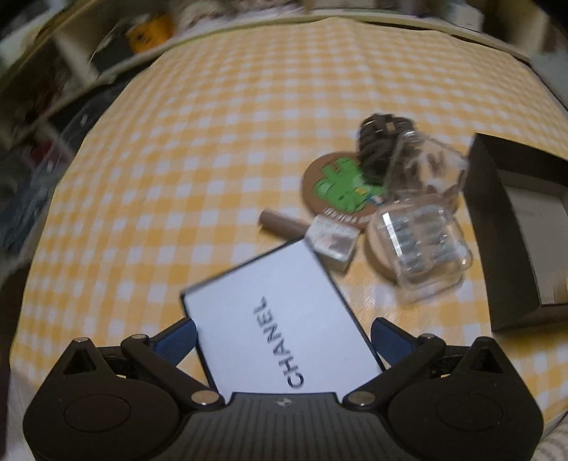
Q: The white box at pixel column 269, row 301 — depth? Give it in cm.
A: roughly 14.4 cm
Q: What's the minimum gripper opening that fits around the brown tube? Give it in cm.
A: roughly 1.9 cm
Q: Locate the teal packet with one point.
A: This photo doesn't show any teal packet.
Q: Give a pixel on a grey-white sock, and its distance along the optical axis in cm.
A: This photo doesn't show any grey-white sock.
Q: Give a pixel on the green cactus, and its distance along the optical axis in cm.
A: column 340, row 187, 24.5 cm
